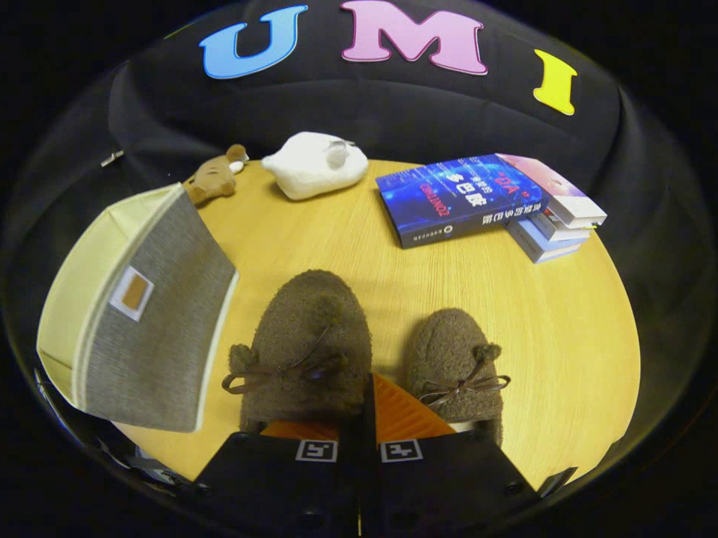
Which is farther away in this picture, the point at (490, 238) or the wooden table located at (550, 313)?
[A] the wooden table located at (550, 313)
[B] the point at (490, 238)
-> B
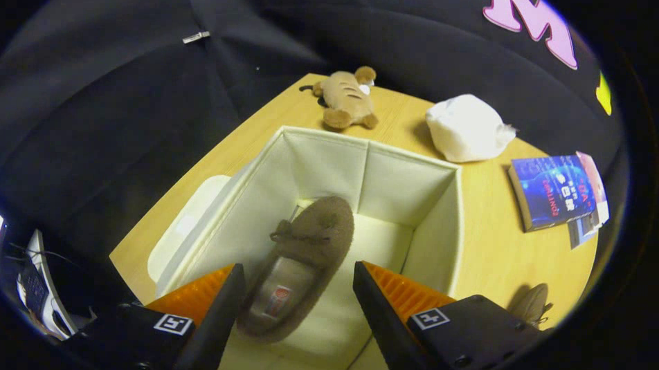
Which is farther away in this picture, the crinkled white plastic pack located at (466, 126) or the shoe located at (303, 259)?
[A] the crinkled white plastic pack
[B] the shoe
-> A
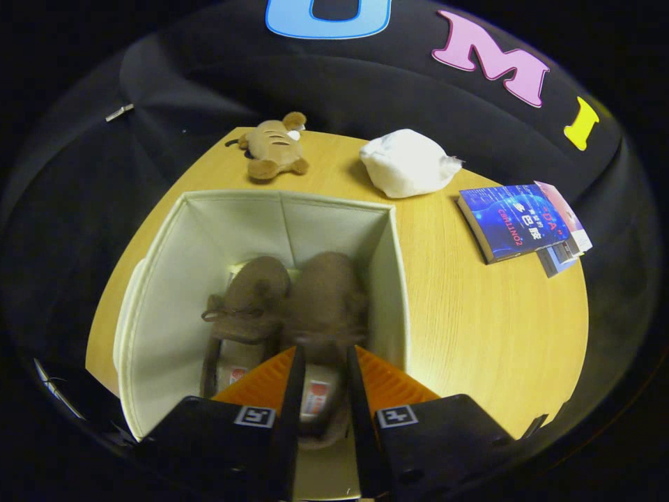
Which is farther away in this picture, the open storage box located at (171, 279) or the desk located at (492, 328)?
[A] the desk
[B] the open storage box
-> A
